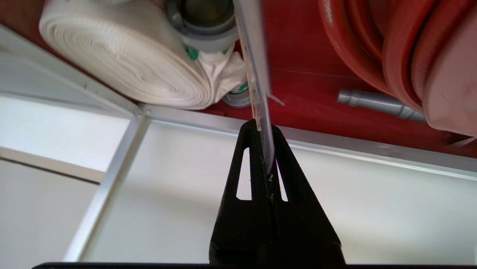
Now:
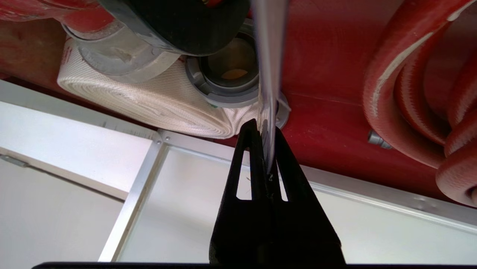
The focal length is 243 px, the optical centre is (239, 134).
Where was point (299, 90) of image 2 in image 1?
[273, 63]
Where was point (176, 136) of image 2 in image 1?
[157, 108]
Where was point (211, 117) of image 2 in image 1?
[190, 70]
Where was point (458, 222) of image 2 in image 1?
[417, 163]
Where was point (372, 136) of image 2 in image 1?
[340, 95]
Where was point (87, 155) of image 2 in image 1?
[65, 141]
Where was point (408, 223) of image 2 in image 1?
[378, 173]
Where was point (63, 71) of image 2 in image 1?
[46, 11]
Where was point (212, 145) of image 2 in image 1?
[193, 115]
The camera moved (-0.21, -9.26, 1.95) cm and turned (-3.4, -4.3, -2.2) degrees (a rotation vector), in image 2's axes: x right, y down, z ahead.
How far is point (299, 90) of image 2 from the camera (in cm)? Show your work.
Same point in image 1: (273, 63)
Lens distortion: small
With the camera's turn undone = (273, 63) rotated by (3.4, 4.3, 2.2) degrees = (296, 48)
Parallax in y = 48 - 90 = -42 px
Pixels from centre = 48 - 134 = -86 px
Depth = (focal length × move down - pixels from centre × move ahead) / parallax = (243 × (-9.26) - (-86) × 1.95) / (-42) = (-2250.18 - (-167.7)) / (-42) = -2082.48 / (-42) = 49.6 cm
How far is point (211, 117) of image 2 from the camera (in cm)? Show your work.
Same point in image 1: (190, 70)
Lens distortion: small
With the camera's turn undone = (190, 70) rotated by (3.4, 4.3, 2.2) degrees = (211, 54)
Parallax in y = 54 - 117 = -63 px
Pixels from centre = 54 - 134 = -80 px
Depth = (focal length × move down - pixels from centre × move ahead) / parallax = (243 × (-9.26) - (-80) × 1.95) / (-63) = (-2250.18 - (-156)) / (-63) = -2094.18 / (-63) = 33.2 cm
